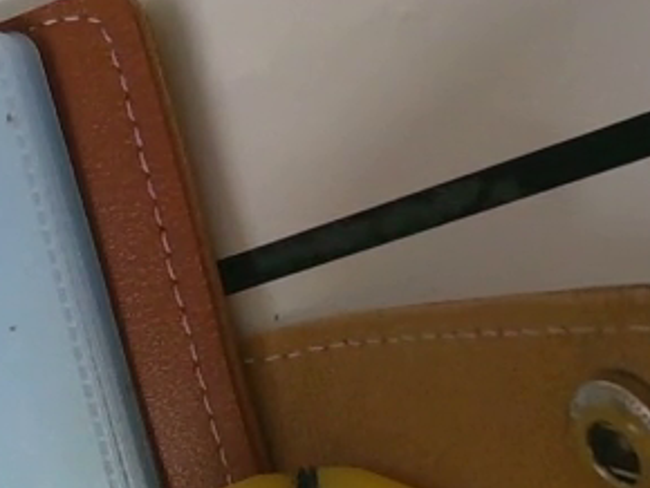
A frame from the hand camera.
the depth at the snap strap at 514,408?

Looks like 0.087 meters.

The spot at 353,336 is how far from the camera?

Looks like 0.093 meters.

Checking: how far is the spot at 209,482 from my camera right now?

Maybe 0.093 meters.

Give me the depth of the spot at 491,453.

The spot at 491,453 sits about 0.088 meters away.

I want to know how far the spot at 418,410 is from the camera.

0.090 meters.

